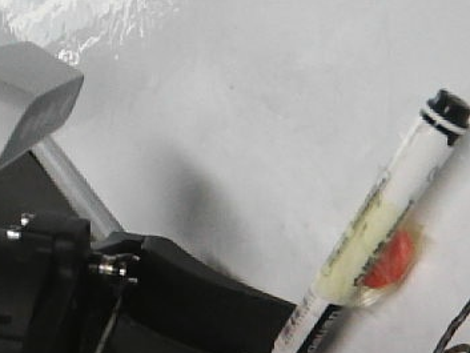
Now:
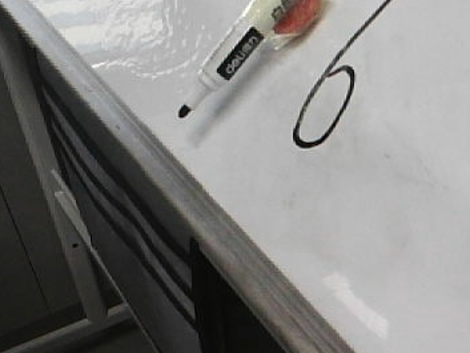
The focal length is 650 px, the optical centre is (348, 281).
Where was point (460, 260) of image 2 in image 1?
out of view
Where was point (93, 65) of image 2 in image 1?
hidden
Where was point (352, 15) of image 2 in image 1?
[462, 265]
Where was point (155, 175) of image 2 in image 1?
out of view
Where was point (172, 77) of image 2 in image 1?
hidden
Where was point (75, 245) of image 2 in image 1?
hidden
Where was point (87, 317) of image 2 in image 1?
hidden
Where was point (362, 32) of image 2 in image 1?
out of view
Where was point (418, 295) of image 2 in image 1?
out of view
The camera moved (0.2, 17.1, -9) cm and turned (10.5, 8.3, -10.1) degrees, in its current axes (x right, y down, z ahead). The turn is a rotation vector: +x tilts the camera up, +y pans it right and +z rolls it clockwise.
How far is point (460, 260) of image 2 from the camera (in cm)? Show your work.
In image 1: out of view, so can't triangulate
Estimated depth ≈ 25.7 cm
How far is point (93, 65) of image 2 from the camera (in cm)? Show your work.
In image 1: hidden, so can't triangulate
Estimated depth ≈ 43.4 cm
